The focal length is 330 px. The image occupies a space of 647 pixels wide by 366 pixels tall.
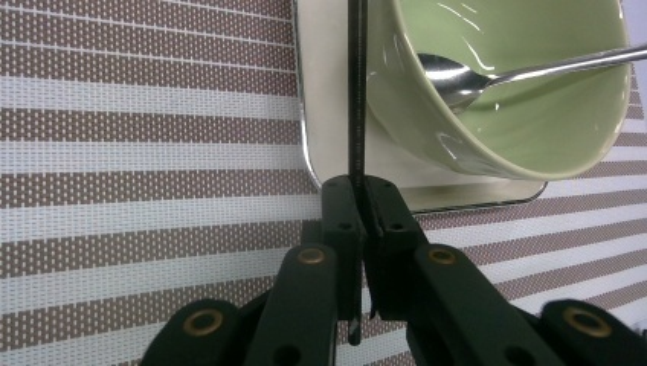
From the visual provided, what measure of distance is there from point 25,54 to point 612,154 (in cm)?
35.2

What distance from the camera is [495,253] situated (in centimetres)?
19.0

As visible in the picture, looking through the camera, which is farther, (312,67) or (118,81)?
(312,67)

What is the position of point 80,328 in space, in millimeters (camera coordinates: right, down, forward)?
(-83, 50, 112)

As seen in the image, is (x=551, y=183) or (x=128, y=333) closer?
(x=128, y=333)

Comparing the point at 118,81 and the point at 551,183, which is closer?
the point at 118,81

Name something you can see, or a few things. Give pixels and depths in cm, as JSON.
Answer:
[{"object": "small tray", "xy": [336, 115], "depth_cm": 15.6}, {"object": "black chopstick", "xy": [356, 92], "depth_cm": 9.6}, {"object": "green bowl", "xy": [527, 115], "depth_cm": 16.5}, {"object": "spoon", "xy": [458, 81], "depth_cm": 14.5}]

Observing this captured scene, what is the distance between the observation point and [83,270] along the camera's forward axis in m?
0.114

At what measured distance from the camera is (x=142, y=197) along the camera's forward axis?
12.4cm

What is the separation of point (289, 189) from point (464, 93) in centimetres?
8.9

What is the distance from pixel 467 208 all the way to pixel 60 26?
7.28 inches

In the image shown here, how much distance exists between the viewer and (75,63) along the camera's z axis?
0.394ft

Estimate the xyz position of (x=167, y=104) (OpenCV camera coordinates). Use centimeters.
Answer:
(-6.2, -3.1, 13.1)

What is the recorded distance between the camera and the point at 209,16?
142 millimetres

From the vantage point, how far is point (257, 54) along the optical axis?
0.148 metres

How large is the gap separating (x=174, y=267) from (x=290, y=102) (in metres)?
0.085

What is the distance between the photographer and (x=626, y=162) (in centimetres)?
25.5

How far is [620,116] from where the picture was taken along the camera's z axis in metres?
0.134
